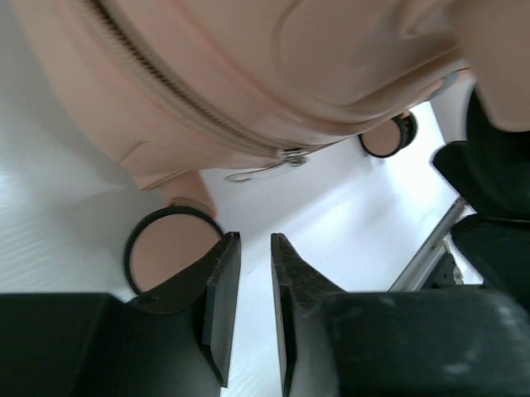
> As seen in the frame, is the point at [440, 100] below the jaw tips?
No.
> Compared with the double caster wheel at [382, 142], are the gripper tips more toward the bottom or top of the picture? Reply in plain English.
The gripper tips are closer to the bottom edge than the double caster wheel at [382, 142].
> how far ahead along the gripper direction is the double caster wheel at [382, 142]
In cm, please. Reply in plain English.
Along where the gripper points, the separation between its tips and the double caster wheel at [382, 142] is 22.0 centimeters.
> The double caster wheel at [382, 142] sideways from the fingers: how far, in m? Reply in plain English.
Measured left/right from the fingertips, the double caster wheel at [382, 142] sits 0.145 meters to the right.
